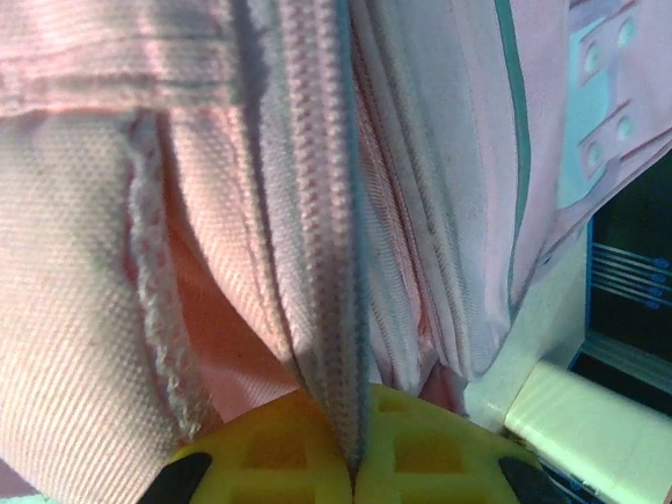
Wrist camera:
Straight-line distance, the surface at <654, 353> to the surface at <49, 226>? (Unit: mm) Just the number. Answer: 984
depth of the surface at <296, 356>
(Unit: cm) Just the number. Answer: 7.2
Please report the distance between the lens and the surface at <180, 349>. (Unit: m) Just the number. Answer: 0.075
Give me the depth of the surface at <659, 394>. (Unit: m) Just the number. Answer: 0.798
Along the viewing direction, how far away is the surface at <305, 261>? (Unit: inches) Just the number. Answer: 2.7
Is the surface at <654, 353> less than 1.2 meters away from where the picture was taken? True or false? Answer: true
